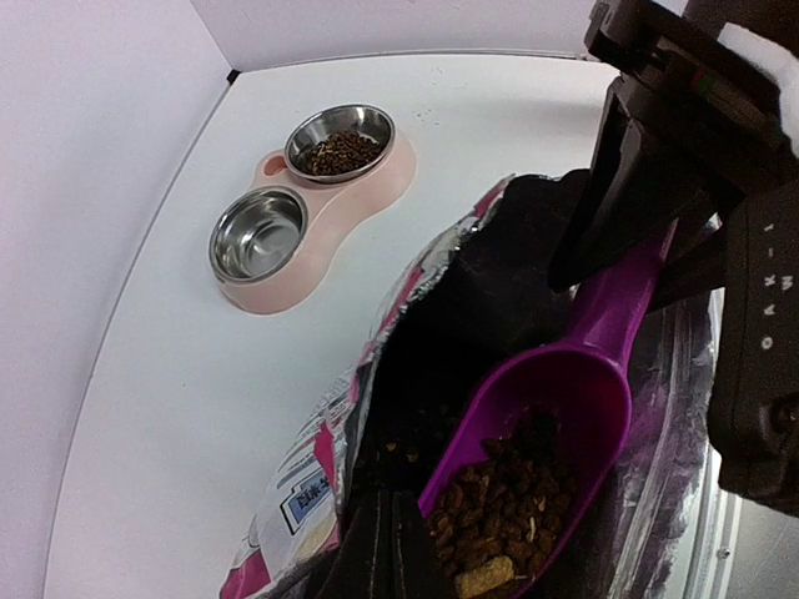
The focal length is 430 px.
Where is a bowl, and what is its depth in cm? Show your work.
Position in the image: (365, 119)
Edges: (285, 157), (394, 130)
Span in pixels = sqrt((394 - 285)^2 + (157 - 130)^2) = 112 px
Physical span: about 13.9 cm
Distance from the camera = focal length * physical span / span in pixels = 430 * 13.9 / 112 = 53.4 cm
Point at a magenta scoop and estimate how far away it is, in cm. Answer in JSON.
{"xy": [572, 379], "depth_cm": 13.8}
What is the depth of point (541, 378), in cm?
14.0
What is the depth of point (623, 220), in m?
0.112
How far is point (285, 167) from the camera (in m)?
0.535
